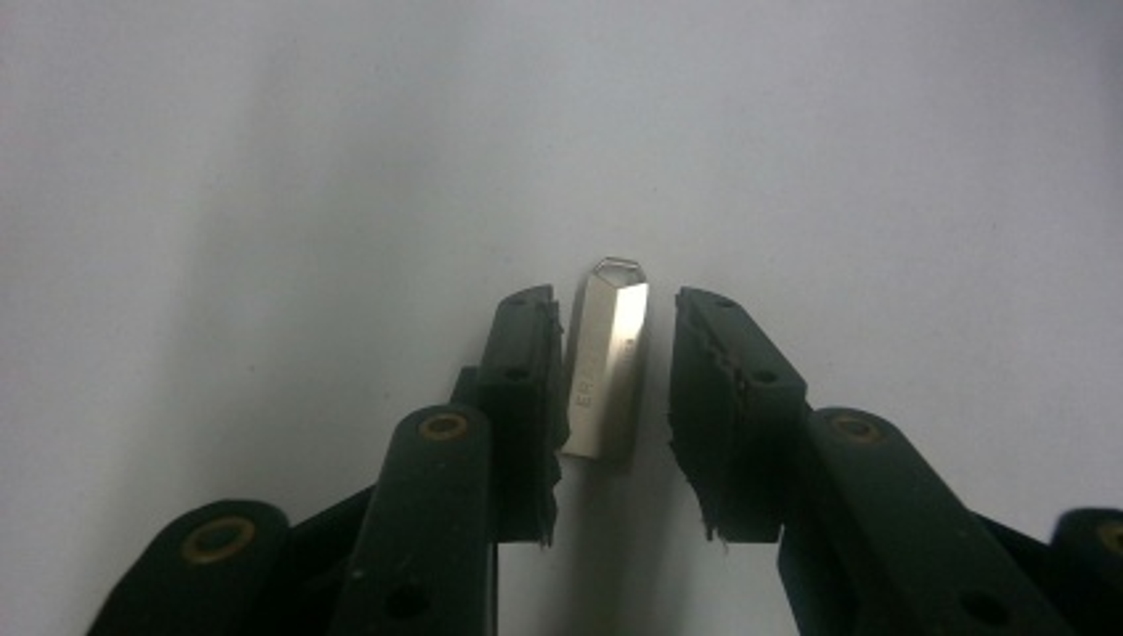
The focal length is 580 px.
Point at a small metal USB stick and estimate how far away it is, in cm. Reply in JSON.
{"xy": [605, 361], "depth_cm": 10.6}
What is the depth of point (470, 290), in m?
0.114
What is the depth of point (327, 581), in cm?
6.0
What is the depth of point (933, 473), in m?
0.061
